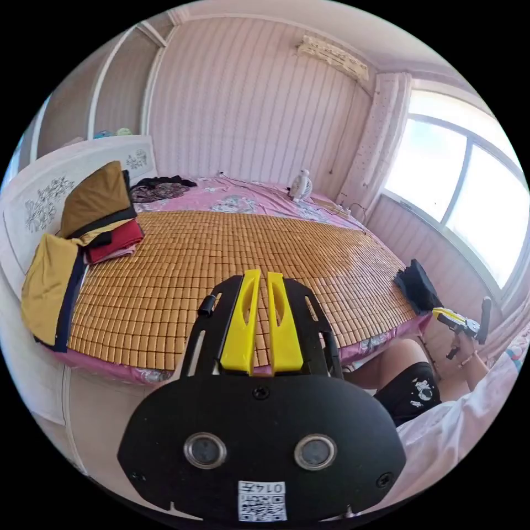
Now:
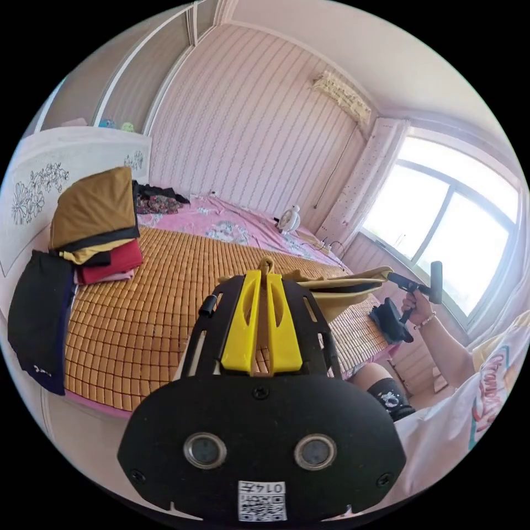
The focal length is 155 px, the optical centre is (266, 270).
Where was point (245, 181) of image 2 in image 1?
[251, 156]
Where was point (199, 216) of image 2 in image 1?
[205, 195]
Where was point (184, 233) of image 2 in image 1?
[187, 210]
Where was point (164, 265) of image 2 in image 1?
[164, 238]
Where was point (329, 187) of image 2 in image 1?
[343, 150]
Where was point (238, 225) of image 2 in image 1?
[245, 197]
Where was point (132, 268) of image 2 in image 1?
[132, 244]
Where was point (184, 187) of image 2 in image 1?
[191, 173]
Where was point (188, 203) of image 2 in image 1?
[195, 186]
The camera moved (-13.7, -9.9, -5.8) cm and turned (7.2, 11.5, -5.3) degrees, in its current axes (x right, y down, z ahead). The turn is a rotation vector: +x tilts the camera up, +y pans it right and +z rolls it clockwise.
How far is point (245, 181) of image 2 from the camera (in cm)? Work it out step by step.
Same point in image 1: (251, 156)
Lens distortion: too large to triangulate
Depth by eye ≈ 189.6 cm
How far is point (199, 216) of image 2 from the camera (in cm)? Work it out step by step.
Same point in image 1: (205, 195)
Lens distortion: too large to triangulate
Depth by eye ≈ 118.4 cm
